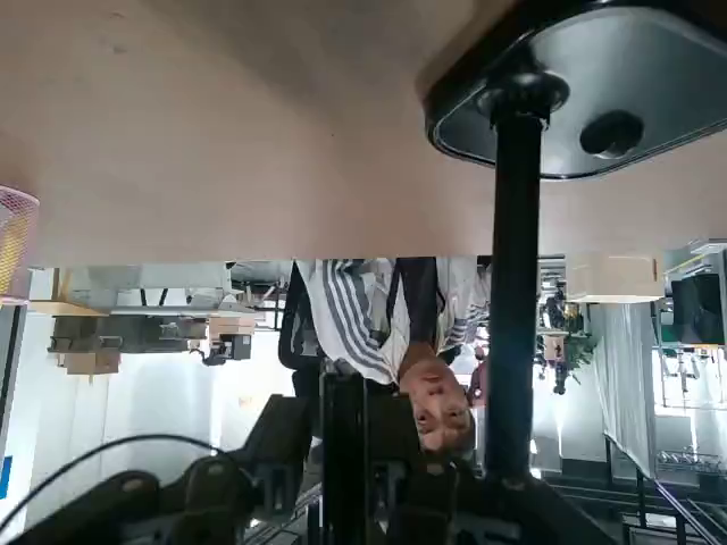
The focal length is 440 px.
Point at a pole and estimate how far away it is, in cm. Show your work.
Pixel: (514, 311)
Opposite edges: (492, 293), (535, 294)
Size in pixels = sqrt((535 - 492)**2 + (294 - 293)**2) = 43 px
True size ~ 1.8 cm
Depth = focal length * true size / size in pixels = 440 * 1.8 / 43 = 18.4 cm
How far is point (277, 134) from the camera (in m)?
0.264
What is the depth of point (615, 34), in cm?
15.2
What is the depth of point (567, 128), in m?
0.211
